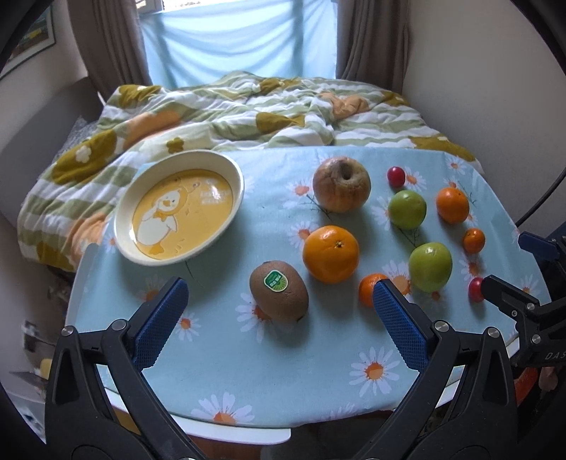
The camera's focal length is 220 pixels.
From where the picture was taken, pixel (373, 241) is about 25.2 cm away.
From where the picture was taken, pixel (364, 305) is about 20.5 cm away.
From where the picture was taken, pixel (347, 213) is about 28.0 cm away.
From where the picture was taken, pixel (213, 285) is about 22.6 cm away.
